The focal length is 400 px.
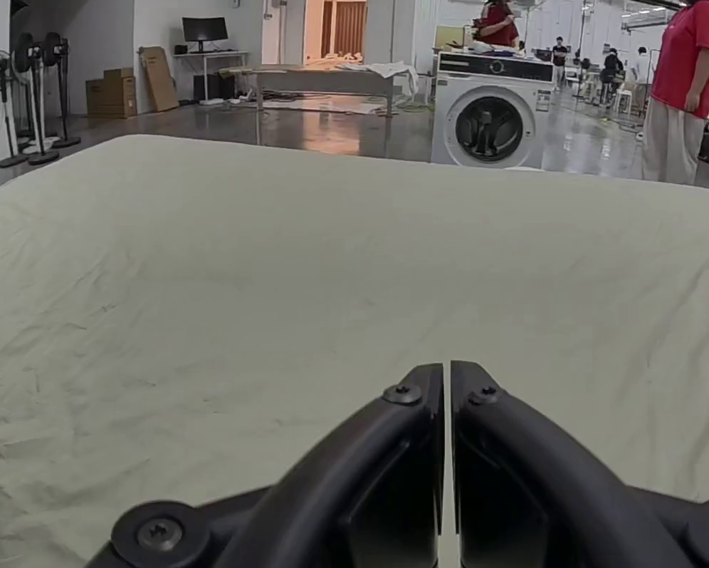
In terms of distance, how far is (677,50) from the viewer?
4.621 feet

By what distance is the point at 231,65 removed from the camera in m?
5.84

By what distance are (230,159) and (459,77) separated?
1.32 m

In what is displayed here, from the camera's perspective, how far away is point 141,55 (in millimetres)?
4468

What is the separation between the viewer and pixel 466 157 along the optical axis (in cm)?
194.3

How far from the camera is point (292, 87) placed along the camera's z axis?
194.2 cm

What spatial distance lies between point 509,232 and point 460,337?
0.898ft

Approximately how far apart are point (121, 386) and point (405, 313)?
0.30m

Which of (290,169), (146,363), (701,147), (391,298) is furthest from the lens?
(701,147)

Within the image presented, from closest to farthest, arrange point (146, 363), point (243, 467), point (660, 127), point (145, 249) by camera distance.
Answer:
1. point (243, 467)
2. point (146, 363)
3. point (145, 249)
4. point (660, 127)

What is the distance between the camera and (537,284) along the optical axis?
1.558ft

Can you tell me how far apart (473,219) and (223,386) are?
18.67 inches

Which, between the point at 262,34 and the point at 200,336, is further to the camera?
the point at 262,34

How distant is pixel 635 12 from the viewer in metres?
4.99

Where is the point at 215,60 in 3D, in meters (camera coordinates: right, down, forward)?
(-2.356, -3.265, 5.508)

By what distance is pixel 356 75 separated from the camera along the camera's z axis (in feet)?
5.78

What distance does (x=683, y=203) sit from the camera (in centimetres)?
69.4

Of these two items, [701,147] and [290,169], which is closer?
[290,169]

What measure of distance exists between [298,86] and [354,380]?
75.72 inches

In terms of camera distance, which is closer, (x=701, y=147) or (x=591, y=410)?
(x=591, y=410)

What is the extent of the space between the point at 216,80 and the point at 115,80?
1606 millimetres

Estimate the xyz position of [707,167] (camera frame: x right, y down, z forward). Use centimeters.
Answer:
(378.4, -109.9, 307.1)

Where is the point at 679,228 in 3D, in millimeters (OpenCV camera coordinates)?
(603, -77, 584)
